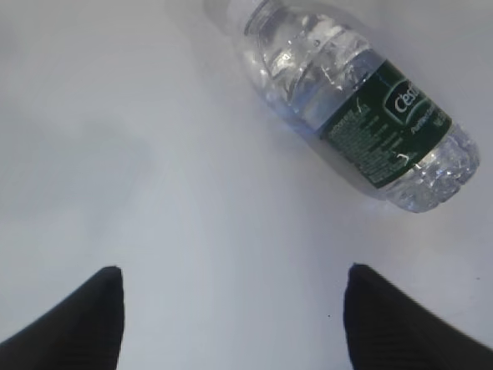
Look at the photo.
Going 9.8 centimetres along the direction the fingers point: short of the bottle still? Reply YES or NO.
YES
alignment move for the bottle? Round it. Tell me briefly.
7 centimetres to the right and 3 centimetres up, roughly.
